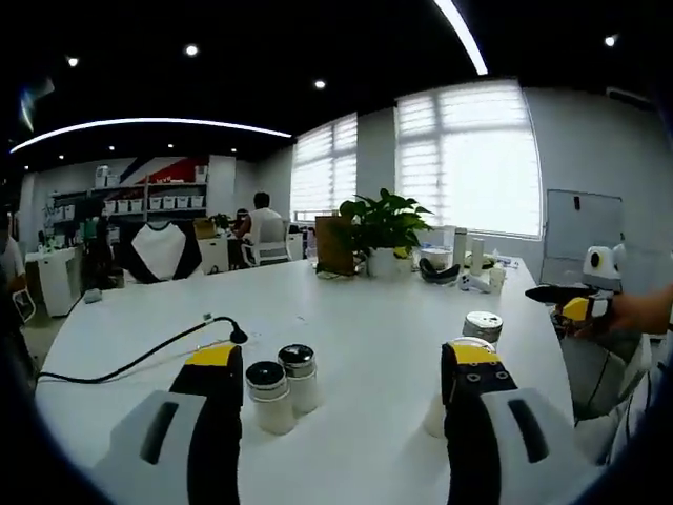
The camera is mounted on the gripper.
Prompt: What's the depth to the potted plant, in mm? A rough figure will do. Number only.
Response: 865

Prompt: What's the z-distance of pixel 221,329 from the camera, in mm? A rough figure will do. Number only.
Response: 409

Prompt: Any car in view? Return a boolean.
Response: False

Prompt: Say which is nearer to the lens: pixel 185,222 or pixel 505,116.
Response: pixel 185,222

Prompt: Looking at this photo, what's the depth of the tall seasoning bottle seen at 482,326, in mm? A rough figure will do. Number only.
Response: 216

